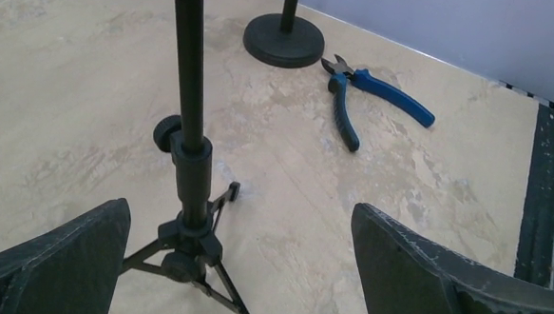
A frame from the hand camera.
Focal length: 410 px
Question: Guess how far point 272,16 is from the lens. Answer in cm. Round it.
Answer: 57 cm

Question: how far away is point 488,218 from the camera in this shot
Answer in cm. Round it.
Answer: 41 cm

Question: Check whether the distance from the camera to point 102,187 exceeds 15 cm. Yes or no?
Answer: yes

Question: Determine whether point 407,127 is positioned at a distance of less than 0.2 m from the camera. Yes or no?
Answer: no

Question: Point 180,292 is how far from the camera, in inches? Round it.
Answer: 12 in

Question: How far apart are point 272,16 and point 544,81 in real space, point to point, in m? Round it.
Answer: 0.40 m

